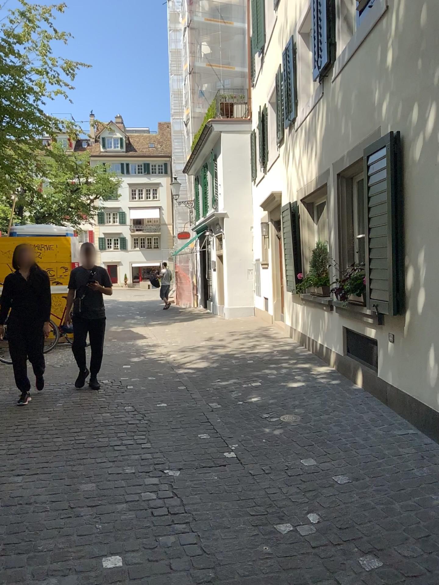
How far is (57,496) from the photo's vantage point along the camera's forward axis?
293cm

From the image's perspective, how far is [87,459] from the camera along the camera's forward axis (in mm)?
3531

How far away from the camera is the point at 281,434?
399 centimetres

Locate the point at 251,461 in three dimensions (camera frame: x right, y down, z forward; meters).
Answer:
(0.22, 1.22, 3.47)

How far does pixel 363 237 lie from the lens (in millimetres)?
4680

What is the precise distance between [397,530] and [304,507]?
1.69 feet

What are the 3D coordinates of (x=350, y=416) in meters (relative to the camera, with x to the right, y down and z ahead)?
(1.14, 1.10, 4.29)

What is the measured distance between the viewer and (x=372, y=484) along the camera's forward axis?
2992mm

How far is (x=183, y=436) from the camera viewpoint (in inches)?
159

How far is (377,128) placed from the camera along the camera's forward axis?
4.37 metres

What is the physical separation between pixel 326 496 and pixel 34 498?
174 centimetres

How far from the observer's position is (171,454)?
3.63m

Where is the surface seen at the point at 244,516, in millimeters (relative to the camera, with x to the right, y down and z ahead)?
(134, 1246, 2689)

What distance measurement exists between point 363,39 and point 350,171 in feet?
4.14

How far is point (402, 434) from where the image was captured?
3762mm

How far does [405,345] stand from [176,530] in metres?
2.58

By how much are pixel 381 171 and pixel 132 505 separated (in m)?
3.28
